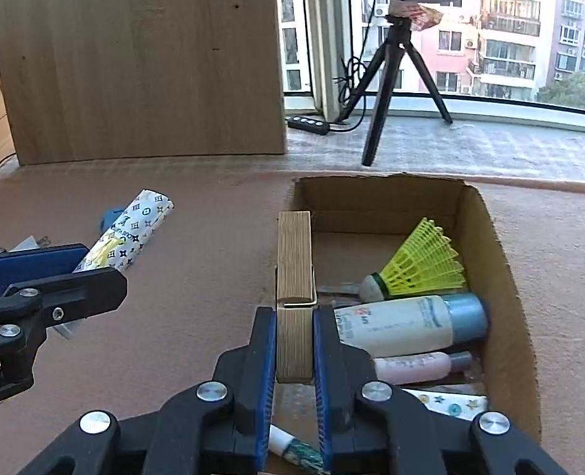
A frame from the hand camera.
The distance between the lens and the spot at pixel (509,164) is 17.9 in.
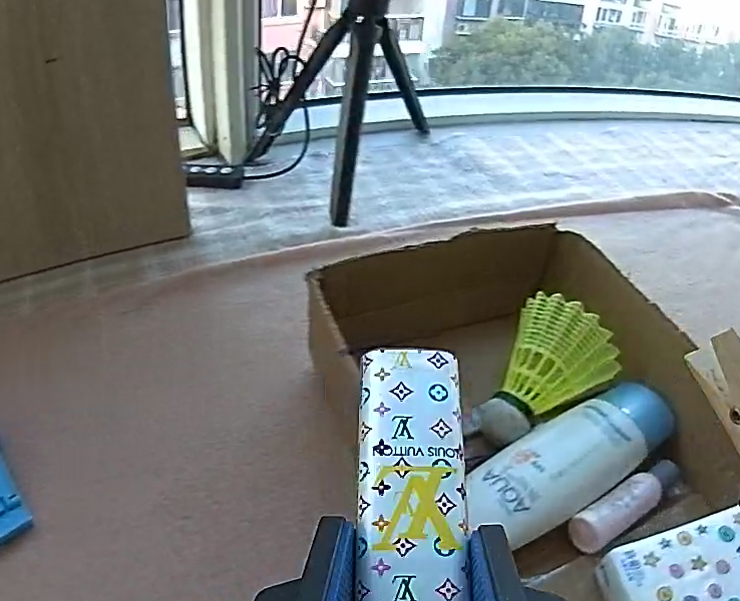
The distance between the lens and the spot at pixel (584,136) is 26.0 in.
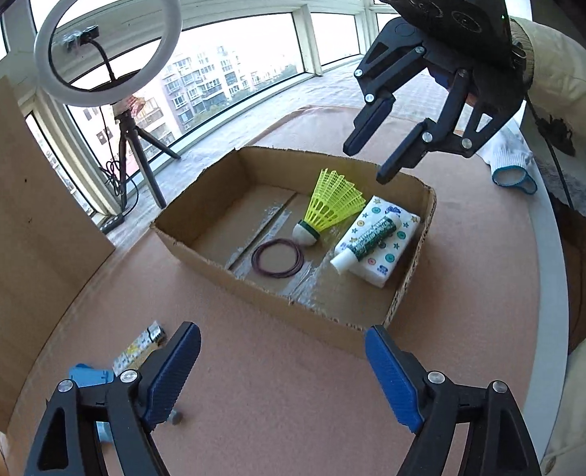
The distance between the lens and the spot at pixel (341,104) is 22.2 in.
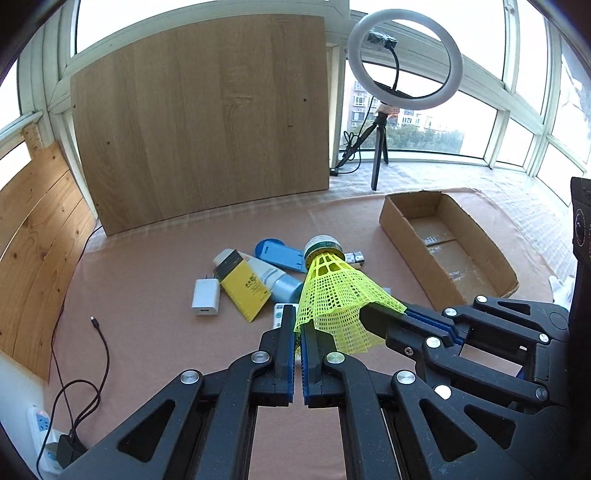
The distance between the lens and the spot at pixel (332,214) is 17.4 in.
